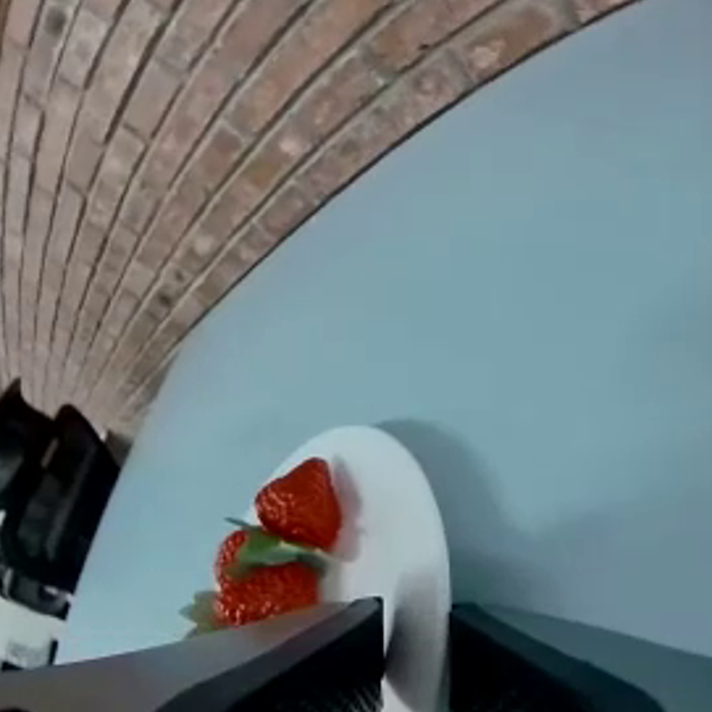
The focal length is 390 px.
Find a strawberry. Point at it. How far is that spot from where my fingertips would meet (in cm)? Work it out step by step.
Where the fingertips would meet: at (387, 590), depth ~ 10.7 cm
Strawberry: at (298, 511), depth ~ 13.8 cm
Forward = object depth - fingertip depth = 13.8 - 10.7 = 3.1 cm
Right of the fingertips ~ -3.5 cm
Down from the fingertips ~ -1.4 cm
Distance = sqrt(forward**2 + right**2 + down**2) = sqrt(3.1**2 + (-3.5)**2 + (-1.4)**2) = 4.9 cm
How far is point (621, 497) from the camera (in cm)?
10.1
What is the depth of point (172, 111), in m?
0.39
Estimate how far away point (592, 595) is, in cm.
9.4
